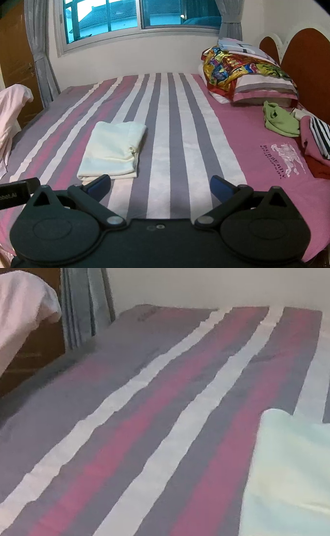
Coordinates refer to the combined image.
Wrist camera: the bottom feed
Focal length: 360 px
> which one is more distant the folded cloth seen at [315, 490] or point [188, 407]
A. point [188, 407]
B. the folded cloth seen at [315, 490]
A.
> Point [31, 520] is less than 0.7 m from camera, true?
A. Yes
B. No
A.
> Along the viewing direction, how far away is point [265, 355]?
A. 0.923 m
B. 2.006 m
A.
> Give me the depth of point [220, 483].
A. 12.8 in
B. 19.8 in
B.
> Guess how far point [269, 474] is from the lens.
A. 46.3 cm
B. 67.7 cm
A.
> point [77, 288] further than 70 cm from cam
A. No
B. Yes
B.
